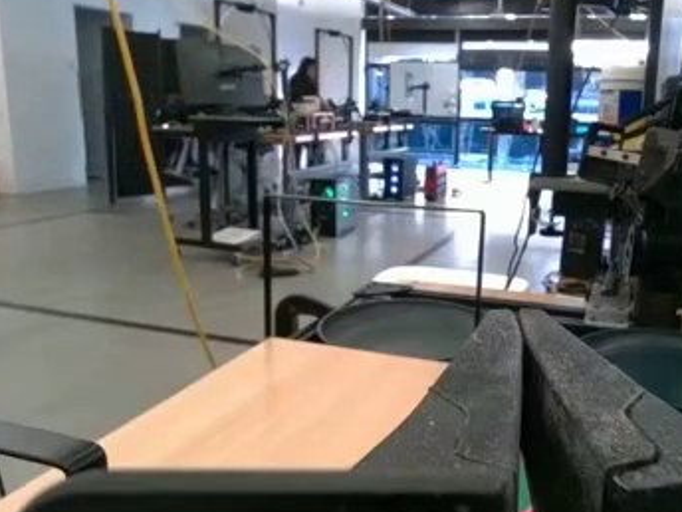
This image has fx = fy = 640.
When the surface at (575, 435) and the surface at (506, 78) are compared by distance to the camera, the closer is the surface at (575, 435).
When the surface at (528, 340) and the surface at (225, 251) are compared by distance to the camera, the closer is the surface at (528, 340).
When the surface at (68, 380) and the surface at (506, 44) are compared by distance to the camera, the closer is the surface at (68, 380).
